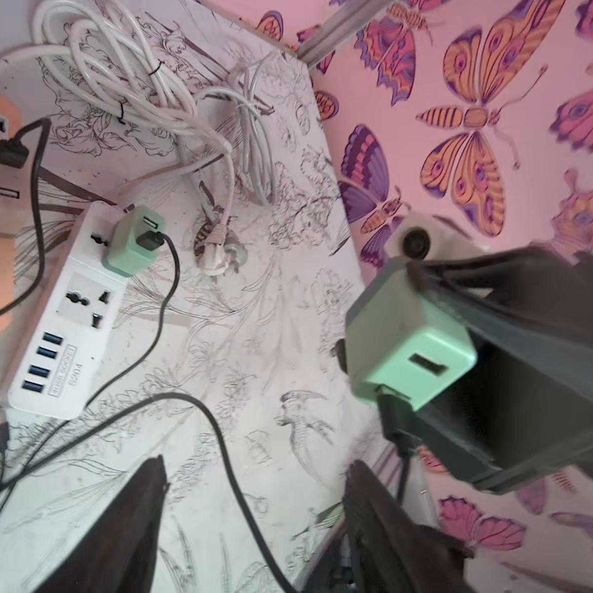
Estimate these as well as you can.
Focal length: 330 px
From where the fingers are now, what move reaches the green adapter at [135, 241]? Give all three directions.
a. right 9 centimeters, up 1 centimeter, forward 17 centimeters
b. left 9 centimeters, up 1 centimeter, forward 17 centimeters
Answer: b. left 9 centimeters, up 1 centimeter, forward 17 centimeters
From where the fingers are now, what move reaches the black plug at [10, 153]? Give all three directions.
a. left 13 centimeters, down 7 centimeters, forward 13 centimeters
b. right 13 centimeters, down 7 centimeters, forward 13 centimeters
c. right 13 centimeters, up 7 centimeters, forward 13 centimeters
d. left 13 centimeters, up 7 centimeters, forward 13 centimeters
Answer: d. left 13 centimeters, up 7 centimeters, forward 13 centimeters
In 3D, how far are the fingertips from the white power strip at [46, 384]?
a. 6 centimeters
b. 9 centimeters
c. 20 centimeters
d. 13 centimeters
Answer: c. 20 centimeters
